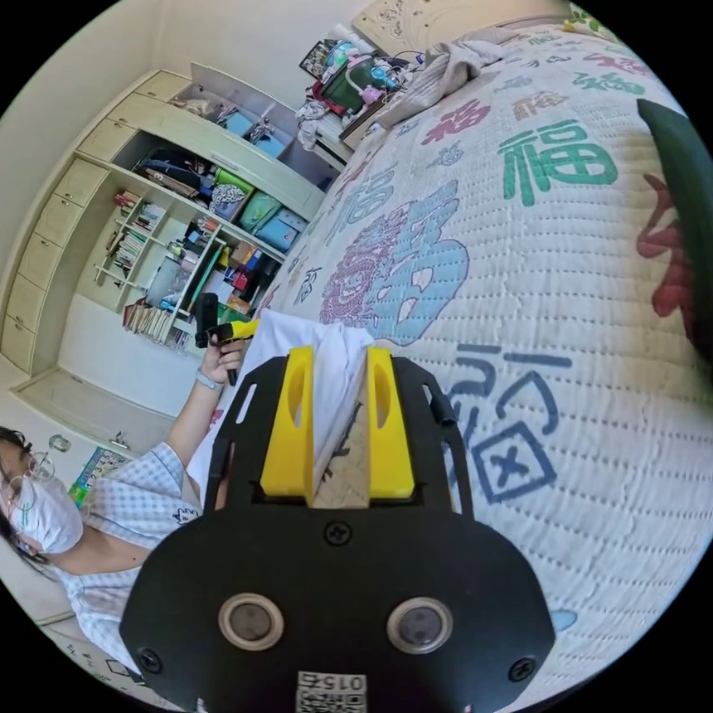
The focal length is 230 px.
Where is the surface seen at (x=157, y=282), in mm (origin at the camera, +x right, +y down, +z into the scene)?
(-1951, -730, 1698)

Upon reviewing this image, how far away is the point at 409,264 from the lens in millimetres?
181

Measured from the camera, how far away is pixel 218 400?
511 millimetres

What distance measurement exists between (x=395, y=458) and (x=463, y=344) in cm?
8.1

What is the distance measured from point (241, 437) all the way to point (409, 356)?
11.1cm

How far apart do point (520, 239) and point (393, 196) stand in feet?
0.702

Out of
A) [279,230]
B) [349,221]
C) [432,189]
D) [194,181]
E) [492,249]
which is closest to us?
[492,249]

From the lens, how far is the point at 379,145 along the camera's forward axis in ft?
1.545

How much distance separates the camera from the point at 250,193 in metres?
1.700

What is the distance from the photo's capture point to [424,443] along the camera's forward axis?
0.072 metres

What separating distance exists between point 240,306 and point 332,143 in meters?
1.685

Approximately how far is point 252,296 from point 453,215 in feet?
8.149

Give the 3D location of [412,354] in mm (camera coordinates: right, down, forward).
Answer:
(36, -1, 148)

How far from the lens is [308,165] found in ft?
6.693

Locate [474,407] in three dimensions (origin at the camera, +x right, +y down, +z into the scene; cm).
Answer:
(5.8, 2.5, 10.4)

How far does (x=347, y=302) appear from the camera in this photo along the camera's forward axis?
0.771 ft

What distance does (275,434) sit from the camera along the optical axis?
72mm

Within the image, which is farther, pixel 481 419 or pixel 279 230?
pixel 279 230

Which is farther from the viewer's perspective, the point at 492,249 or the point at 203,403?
the point at 203,403

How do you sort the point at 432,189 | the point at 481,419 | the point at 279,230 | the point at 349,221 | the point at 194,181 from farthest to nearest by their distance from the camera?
the point at 279,230 > the point at 194,181 > the point at 349,221 > the point at 432,189 > the point at 481,419

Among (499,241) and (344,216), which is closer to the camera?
(499,241)

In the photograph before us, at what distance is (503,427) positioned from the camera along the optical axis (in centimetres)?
9.0

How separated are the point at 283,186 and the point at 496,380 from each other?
2.468 m
